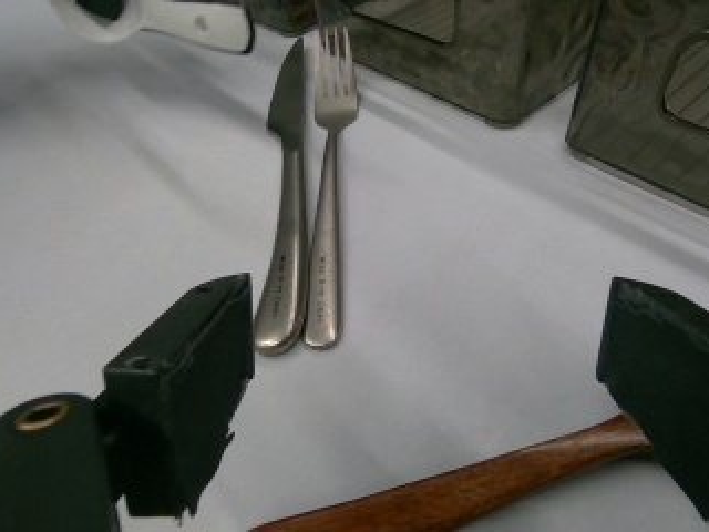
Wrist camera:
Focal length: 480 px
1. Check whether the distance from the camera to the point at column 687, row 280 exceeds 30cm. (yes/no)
No
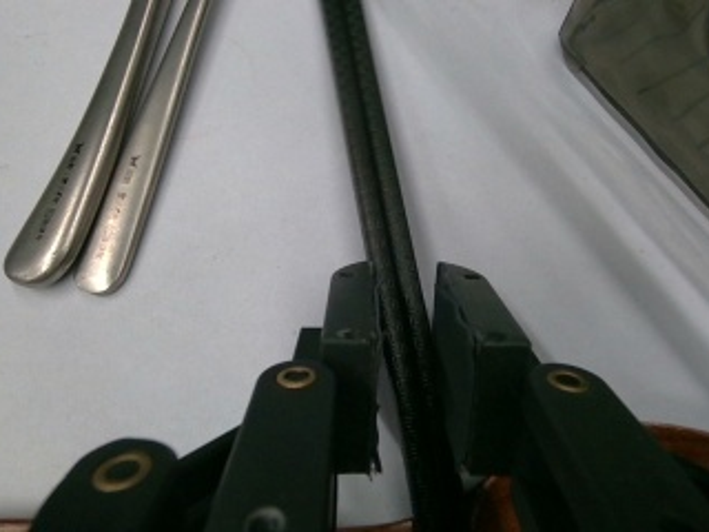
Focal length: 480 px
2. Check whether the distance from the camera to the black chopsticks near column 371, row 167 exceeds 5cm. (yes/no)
Yes
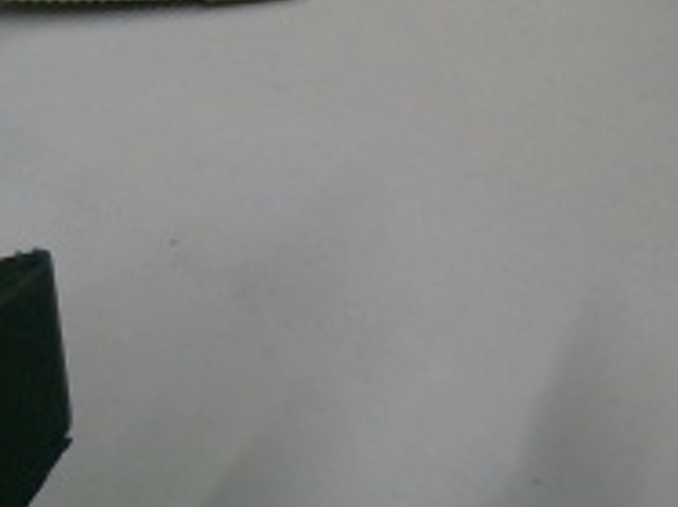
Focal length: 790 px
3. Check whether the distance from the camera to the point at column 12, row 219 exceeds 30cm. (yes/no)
No
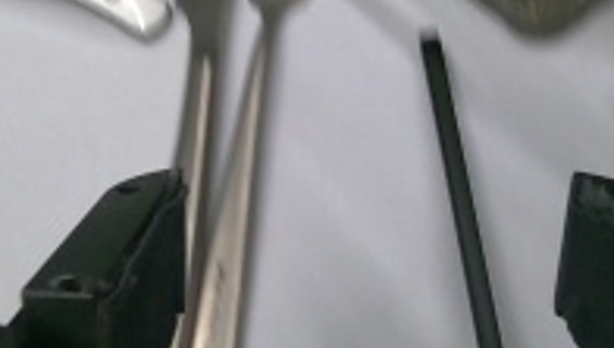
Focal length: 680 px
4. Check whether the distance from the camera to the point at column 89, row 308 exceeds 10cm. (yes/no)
No
